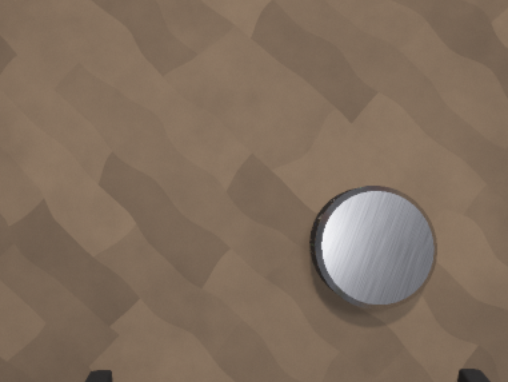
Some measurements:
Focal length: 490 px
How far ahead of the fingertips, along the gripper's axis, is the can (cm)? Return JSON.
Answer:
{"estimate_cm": 21.0}
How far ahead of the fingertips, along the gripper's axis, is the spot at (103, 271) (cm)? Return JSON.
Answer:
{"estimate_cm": 23.3}
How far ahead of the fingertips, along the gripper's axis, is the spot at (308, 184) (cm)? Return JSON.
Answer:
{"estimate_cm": 26.0}
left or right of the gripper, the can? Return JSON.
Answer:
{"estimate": "right"}
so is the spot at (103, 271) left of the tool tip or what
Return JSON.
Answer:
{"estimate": true}
